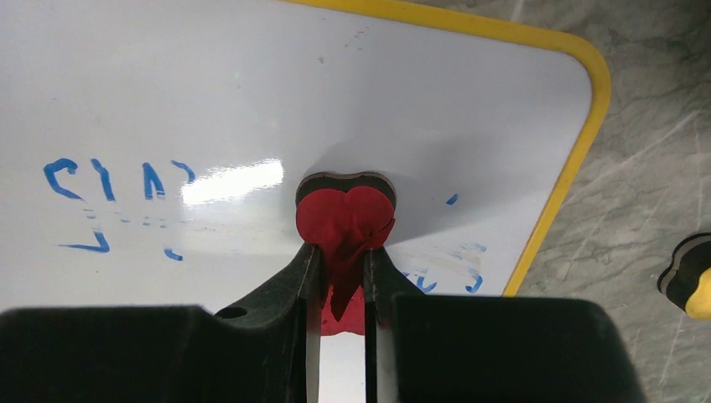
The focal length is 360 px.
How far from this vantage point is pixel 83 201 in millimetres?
136

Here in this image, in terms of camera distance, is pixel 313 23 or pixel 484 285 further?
pixel 484 285

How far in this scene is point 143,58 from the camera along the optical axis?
0.113 meters

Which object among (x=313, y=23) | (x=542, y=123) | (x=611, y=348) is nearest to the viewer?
(x=611, y=348)

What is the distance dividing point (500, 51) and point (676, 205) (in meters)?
0.113

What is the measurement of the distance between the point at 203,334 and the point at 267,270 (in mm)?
125

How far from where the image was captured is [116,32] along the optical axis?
10.9 centimetres

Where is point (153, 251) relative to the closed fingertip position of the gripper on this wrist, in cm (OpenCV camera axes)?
(-8.1, 0.3, 0.1)

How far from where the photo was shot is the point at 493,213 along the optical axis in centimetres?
15.1

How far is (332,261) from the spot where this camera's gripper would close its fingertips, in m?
0.020

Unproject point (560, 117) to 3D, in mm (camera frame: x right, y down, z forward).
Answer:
(73, -30, 132)

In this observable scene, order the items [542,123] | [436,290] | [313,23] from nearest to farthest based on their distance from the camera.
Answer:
[313,23] < [542,123] < [436,290]

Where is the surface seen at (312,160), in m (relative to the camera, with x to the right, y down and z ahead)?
(-0.018, -0.014, 0.134)

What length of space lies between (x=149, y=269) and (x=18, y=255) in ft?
0.166

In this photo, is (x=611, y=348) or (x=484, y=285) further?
(x=484, y=285)

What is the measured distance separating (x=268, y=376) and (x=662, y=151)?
0.553 feet

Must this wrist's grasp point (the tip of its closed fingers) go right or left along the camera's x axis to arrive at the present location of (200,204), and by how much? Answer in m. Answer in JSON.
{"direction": "left", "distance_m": 0.057}

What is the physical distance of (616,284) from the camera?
18.2cm

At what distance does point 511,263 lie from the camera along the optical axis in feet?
0.542

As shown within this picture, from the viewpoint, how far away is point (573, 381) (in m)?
0.030

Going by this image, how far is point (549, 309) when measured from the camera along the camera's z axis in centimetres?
3.4

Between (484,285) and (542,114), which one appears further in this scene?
(484,285)

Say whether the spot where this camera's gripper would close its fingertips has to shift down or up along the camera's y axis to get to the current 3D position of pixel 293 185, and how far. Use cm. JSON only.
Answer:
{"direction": "up", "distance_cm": 2.4}

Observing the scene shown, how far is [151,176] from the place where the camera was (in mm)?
133

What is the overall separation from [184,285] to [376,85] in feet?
0.391

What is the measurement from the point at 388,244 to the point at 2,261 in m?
0.159

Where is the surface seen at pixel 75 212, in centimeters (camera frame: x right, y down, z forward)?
(-11.1, 0.5, 13.9)
